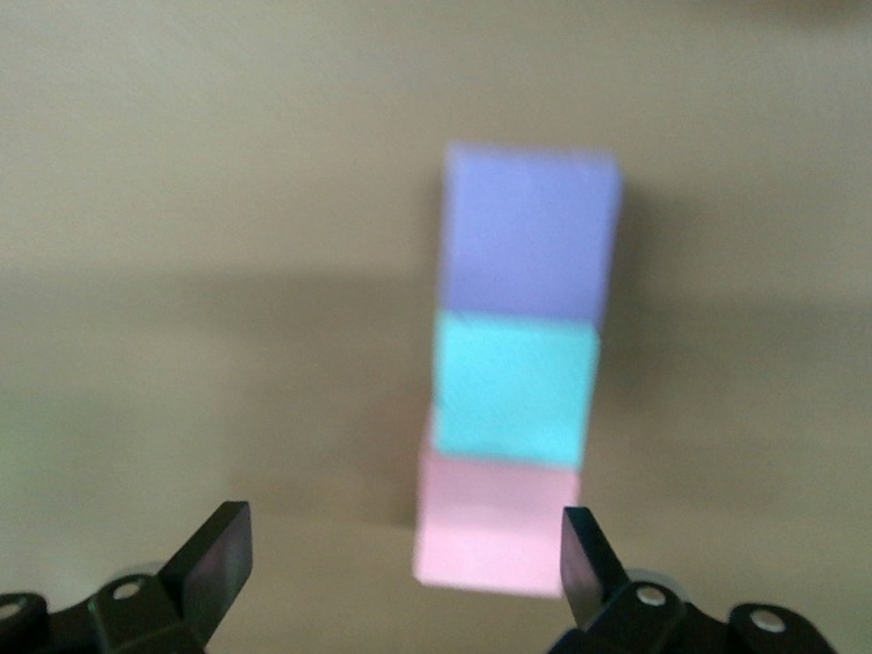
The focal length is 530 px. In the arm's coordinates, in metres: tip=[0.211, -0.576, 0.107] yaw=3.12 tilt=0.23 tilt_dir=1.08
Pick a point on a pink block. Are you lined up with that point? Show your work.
Pink block: at (493, 525)
Where the gripper would land: (429, 445)
Gap right in the picture ~ 0.027 m
Gap up in the picture ~ -0.036 m
Picture right, in the arm's axes = (cos(yaw), sin(yaw)) = (cos(3.12), sin(3.12)) = (-1.000, 0.022)
Picture up, in the arm's axes = (-sin(yaw), cos(yaw)) = (-0.022, -1.000)
Move = gap right * picture right + gap up * picture up = 0.027 * (-1.000, 0.022) + (-0.036) * (-0.022, -1.000) = (-0.026, 0.037) m
Target = tip + move = (0.211, -0.576) + (-0.026, 0.037) = (0.185, -0.539) m
Distance to move = sqrt((-0.026)**2 + 0.037**2) = 0.045 m
Lined up (within 0.02 m)? 0.045 >= 0.02, so no
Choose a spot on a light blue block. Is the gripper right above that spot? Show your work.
Light blue block: at (517, 387)
Where the gripper would land: (429, 445)
Gap right in the picture ~ 0.035 m
Gap up in the picture ~ 0.027 m
Picture right, in the arm's axes = (cos(yaw), sin(yaw)) = (cos(3.12), sin(3.12)) = (-1.000, 0.022)
Picture up, in the arm's axes = (-sin(yaw), cos(yaw)) = (-0.022, -1.000)
Move = gap right * picture right + gap up * picture up = 0.035 * (-1.000, 0.022) + 0.027 * (-0.022, -1.000) = (-0.036, -0.026) m
Target = tip + move = (0.211, -0.576) + (-0.036, -0.026) = (0.175, -0.602) m
Distance to move = sqrt((-0.036)**2 + (-0.026)**2) = 0.044 m
Lined up (within 0.02 m)? 0.044 >= 0.02, so no
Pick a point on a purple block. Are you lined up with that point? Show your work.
Purple block: at (527, 235)
Where the gripper would land: (429, 445)
Gap right in the picture ~ 0.037 m
Gap up in the picture ~ 0.085 m
Picture right, in the arm's axes = (cos(yaw), sin(yaw)) = (cos(3.12), sin(3.12)) = (-1.000, 0.022)
Picture up, in the arm's axes = (-sin(yaw), cos(yaw)) = (-0.022, -1.000)
Move = gap right * picture right + gap up * picture up = 0.037 * (-1.000, 0.022) + 0.085 * (-0.022, -1.000) = (-0.039, -0.084) m
Target = tip + move = (0.211, -0.576) + (-0.039, -0.084) = (0.172, -0.660) m
Distance to move = sqrt((-0.039)**2 + (-0.084)**2) = 0.093 m
Lined up (within 0.02 m)? 0.093 >= 0.02, so no
